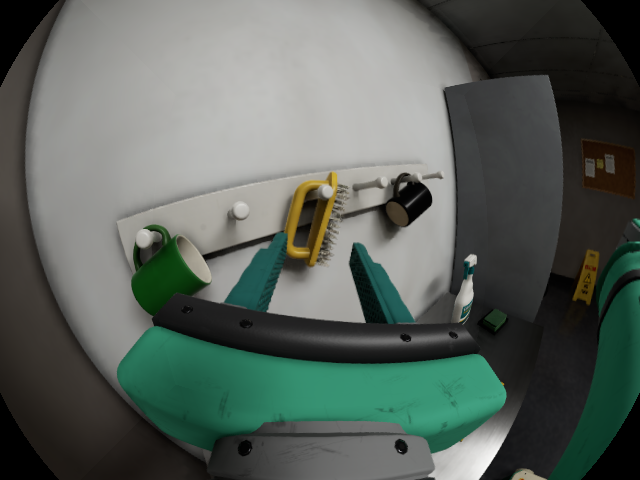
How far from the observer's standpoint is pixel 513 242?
0.576 metres

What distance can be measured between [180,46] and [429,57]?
86.8 cm

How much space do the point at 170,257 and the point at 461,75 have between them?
142.2 centimetres

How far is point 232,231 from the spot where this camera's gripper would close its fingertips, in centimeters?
17.4

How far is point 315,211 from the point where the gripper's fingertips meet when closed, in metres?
0.175

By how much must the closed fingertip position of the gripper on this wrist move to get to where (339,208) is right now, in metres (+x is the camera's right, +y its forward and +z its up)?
(0.034, 0.150, 0.062)

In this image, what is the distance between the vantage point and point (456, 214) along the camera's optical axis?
0.787m

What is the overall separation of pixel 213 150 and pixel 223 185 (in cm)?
6.0

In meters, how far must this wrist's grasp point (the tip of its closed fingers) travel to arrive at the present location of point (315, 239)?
0.130

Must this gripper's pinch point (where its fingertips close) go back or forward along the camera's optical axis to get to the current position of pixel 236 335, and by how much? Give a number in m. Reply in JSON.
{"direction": "back", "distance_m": 0.147}

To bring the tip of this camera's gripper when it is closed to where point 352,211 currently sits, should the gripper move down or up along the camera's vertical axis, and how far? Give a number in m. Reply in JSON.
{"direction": "up", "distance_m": 0.068}

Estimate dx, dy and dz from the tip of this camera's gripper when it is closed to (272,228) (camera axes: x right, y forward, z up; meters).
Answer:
(-0.078, 0.142, 0.028)

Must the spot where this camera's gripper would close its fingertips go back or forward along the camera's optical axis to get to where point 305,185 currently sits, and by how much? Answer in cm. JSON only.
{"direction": "forward", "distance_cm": 11.5}

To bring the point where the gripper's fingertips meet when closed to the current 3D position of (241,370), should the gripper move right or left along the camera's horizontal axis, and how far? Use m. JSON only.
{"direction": "left", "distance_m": 0.021}

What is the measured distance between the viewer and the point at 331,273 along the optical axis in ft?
1.515

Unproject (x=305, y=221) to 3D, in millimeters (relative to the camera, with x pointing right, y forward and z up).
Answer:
(-26, 381, 33)

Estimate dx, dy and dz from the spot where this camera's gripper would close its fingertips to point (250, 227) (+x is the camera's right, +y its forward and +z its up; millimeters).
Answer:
(-110, 121, 29)

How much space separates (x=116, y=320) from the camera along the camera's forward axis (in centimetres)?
23.1

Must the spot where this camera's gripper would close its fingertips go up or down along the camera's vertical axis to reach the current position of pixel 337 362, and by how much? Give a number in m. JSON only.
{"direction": "down", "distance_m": 0.030}

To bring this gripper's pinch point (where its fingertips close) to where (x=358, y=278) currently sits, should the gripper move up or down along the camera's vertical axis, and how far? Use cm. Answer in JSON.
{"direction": "down", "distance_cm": 2.1}
